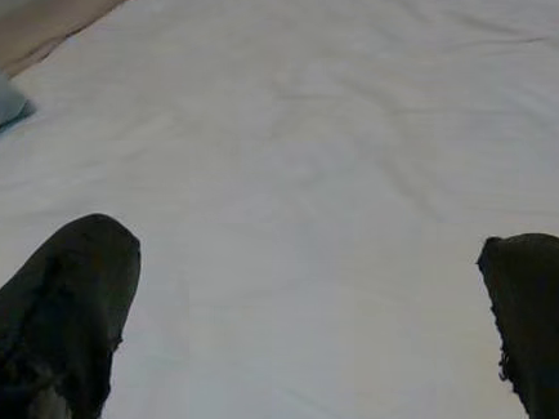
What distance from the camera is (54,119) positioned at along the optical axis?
1.996ft

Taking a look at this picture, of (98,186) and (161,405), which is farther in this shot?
(98,186)

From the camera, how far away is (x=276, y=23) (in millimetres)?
731

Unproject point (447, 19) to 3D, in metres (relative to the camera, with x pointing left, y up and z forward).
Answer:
(-0.208, 0.234, 0.644)

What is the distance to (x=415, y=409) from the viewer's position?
0.277m

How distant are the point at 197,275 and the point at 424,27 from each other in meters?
0.444

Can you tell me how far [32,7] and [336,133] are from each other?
1.880ft

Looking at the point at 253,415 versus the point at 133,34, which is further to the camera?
the point at 133,34

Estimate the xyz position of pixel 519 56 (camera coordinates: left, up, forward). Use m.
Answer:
(-0.251, 0.160, 0.546)

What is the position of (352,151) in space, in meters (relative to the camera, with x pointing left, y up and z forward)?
(-0.064, 0.051, 0.463)

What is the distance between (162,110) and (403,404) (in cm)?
41.7

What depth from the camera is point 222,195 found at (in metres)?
0.445

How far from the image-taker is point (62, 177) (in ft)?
1.663

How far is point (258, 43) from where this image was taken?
68.7cm

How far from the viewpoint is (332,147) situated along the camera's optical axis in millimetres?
473

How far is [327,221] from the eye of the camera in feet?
1.308

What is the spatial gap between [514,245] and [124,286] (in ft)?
0.232

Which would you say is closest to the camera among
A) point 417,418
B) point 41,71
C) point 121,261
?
point 121,261

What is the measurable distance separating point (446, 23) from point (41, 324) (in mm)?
659

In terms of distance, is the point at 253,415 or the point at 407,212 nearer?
the point at 253,415

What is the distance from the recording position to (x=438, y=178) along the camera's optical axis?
41.6 cm

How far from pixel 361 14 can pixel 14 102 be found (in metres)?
0.453

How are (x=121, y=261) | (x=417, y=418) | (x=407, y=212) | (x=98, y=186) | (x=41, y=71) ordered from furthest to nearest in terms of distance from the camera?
1. (x=41, y=71)
2. (x=98, y=186)
3. (x=407, y=212)
4. (x=417, y=418)
5. (x=121, y=261)
